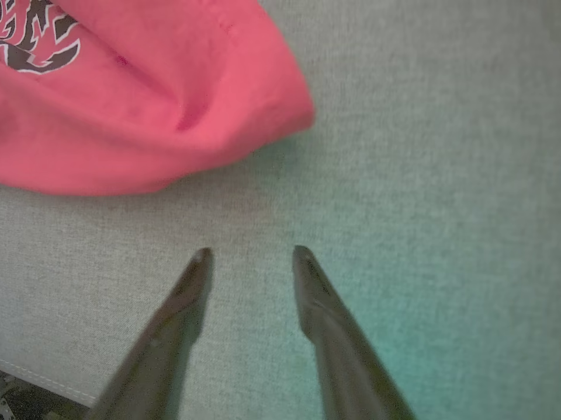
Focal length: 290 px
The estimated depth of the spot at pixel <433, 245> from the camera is 12 cm.
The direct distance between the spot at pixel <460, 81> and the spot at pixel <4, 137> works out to 25 cm.
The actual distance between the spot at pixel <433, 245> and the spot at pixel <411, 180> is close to 3 cm.
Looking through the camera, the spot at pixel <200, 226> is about 14 cm away.
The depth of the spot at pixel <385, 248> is 12 cm.
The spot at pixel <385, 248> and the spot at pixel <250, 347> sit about 7 cm from each other.
